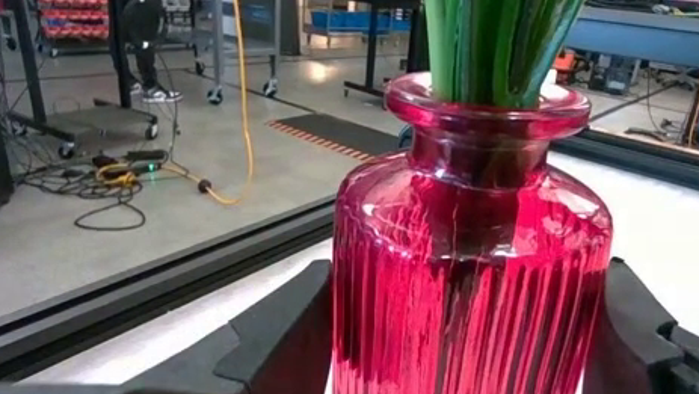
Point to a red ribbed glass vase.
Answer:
[465,301]

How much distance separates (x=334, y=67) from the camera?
518.5 centimetres

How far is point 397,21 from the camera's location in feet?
15.286

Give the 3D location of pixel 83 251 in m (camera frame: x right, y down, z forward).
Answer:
(-0.960, 0.198, 1.853)

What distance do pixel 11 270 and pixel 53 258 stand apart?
0.123 meters

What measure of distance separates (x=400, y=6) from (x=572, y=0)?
157.55 inches

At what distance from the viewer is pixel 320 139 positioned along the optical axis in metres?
3.193

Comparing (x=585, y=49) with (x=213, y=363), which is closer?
(x=213, y=363)

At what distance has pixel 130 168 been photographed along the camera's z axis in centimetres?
252.4

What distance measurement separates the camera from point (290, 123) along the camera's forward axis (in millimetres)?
3462

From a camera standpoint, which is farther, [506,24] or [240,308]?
[240,308]

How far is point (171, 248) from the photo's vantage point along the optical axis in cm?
190.0

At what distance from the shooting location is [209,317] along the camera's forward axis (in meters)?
0.235

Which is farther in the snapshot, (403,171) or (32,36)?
(32,36)

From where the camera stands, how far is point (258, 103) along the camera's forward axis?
385.2cm

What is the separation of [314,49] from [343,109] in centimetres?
220.9

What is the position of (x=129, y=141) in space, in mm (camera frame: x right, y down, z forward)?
(-1257, -321, 2911)

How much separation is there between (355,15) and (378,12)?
166.8 cm
